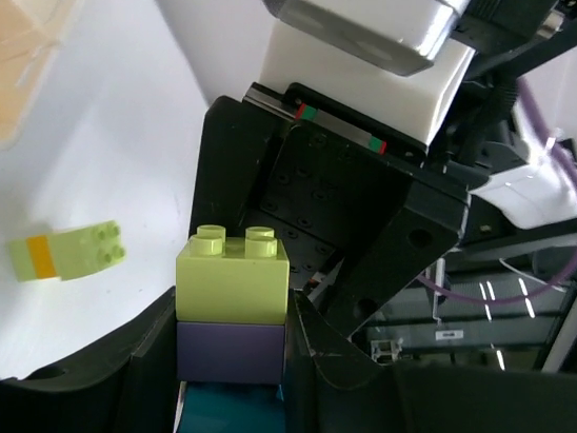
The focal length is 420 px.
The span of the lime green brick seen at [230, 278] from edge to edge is 3.2 cm.
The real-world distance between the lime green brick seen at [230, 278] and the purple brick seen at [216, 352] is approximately 2.2 cm.
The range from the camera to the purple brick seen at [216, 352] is 12.2 cm.
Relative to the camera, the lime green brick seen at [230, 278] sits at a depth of 12.0 cm.
